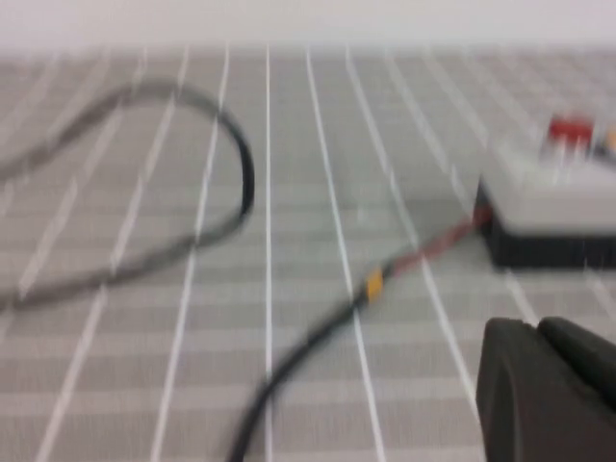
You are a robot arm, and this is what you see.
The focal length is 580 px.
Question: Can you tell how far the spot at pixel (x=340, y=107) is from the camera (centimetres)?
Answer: about 57.8 cm

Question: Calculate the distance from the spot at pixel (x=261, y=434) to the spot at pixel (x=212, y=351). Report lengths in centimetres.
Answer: about 6.0 cm

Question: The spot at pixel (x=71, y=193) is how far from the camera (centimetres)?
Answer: about 44.9 cm

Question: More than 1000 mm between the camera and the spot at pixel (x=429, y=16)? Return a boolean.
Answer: false

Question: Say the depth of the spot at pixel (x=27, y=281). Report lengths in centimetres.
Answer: about 35.9 cm

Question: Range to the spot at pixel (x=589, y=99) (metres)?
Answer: about 0.581 m

